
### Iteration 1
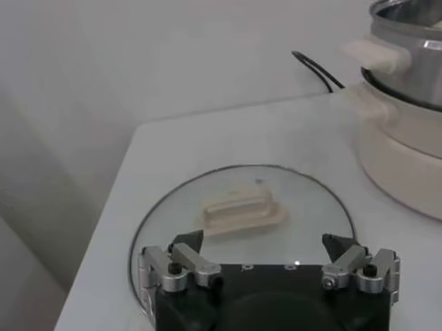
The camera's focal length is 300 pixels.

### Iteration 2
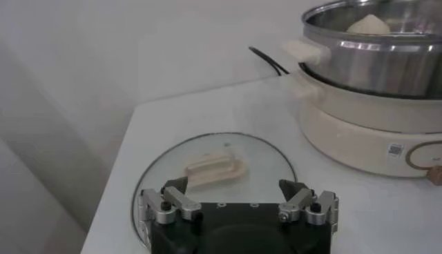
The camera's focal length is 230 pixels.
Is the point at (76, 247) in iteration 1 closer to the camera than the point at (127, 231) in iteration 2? No.
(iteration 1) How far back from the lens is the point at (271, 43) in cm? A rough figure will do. Roughly 58cm.
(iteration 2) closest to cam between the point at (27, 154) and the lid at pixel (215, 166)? The lid at pixel (215, 166).
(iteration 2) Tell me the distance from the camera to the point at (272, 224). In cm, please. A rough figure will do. Roughly 14cm.
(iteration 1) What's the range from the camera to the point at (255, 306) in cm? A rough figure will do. Roughly 13cm.
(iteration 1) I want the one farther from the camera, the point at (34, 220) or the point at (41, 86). The point at (34, 220).
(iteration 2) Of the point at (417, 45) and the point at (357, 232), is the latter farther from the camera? Yes.
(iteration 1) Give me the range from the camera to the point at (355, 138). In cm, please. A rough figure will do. Roughly 50cm.
